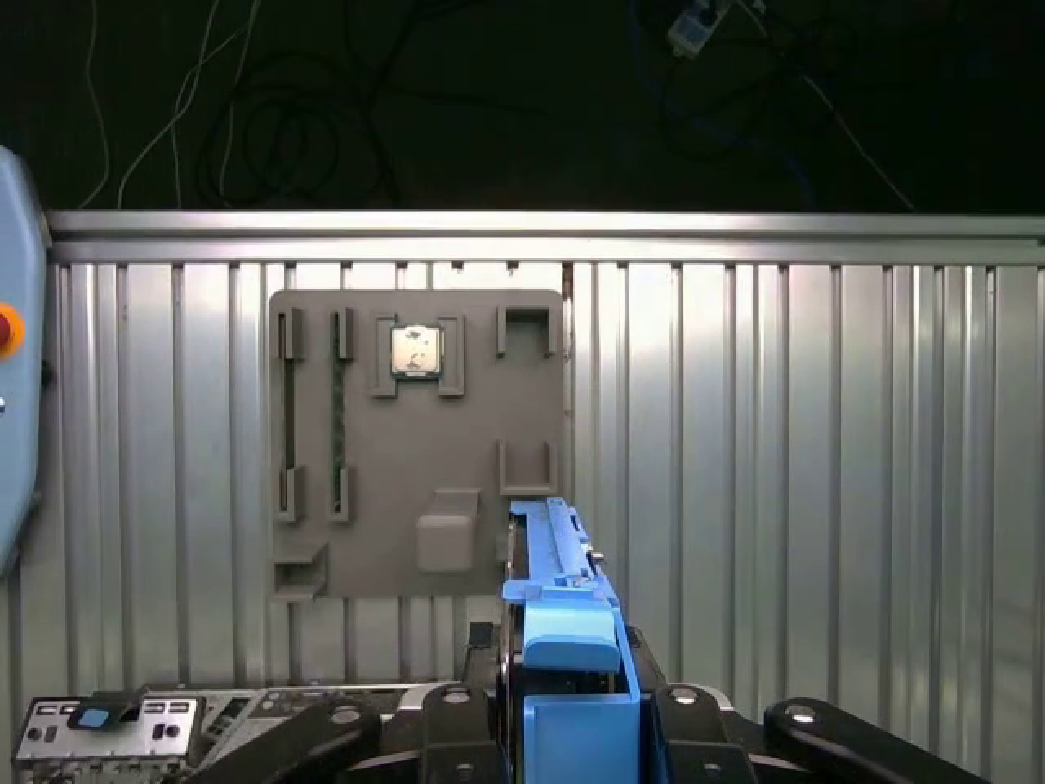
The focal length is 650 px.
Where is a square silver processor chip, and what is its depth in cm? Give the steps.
Position in the image: (415, 343)
Endpoints: (417, 325), (417, 376)
Size in pixels = 376 - 325 = 51 px
Real size ≈ 3.5 cm
Distance from the camera = focal length · real size / size in pixels = 650 · 3.5 / 51 = 44.6 cm
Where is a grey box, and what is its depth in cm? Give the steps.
Position in the image: (418, 404)
Endpoints: (416, 291), (419, 595)
Size in pixels = √((419 - 416)² + (595 - 291)²) = 304 px
Real size ≈ 21.5 cm
Distance from the camera = focal length · real size / size in pixels = 650 · 21.5 / 304 = 46.0 cm
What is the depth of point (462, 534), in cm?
32.2
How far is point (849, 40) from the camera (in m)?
1.289
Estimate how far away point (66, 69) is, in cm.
126.9
